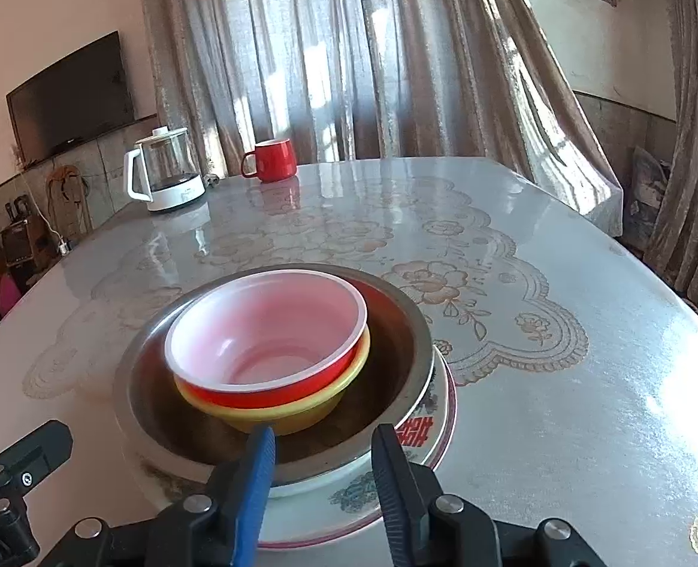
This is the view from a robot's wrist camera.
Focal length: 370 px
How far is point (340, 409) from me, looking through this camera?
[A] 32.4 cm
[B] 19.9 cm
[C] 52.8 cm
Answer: B
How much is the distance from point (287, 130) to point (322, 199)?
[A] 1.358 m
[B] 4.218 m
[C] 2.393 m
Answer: A
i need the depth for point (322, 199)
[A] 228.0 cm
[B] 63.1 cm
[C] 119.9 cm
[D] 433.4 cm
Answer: B
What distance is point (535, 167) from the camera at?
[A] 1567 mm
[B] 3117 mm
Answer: A
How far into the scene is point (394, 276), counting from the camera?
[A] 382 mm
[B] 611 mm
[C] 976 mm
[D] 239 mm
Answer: A
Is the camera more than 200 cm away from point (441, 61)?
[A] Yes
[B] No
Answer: B
